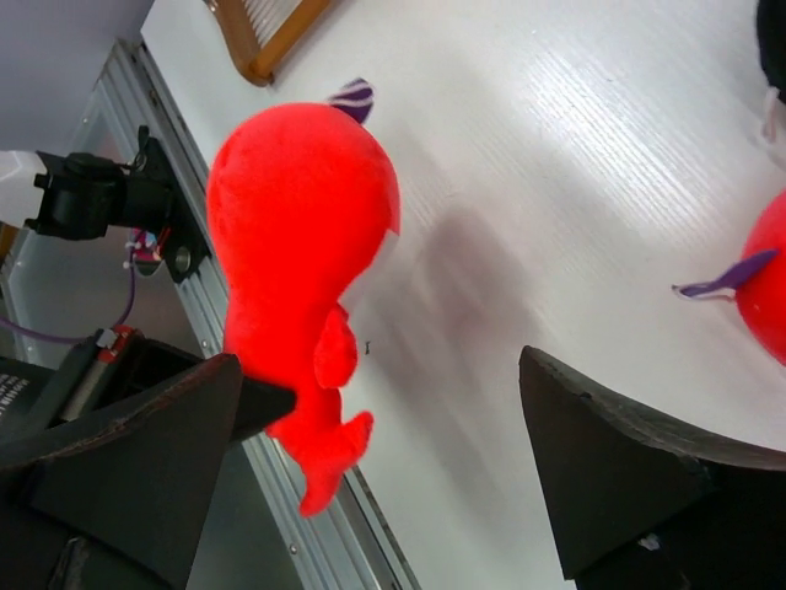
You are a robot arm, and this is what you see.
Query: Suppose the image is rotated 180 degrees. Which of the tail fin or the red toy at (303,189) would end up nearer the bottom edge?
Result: The red toy.
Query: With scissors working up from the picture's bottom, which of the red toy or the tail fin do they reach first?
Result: The tail fin.
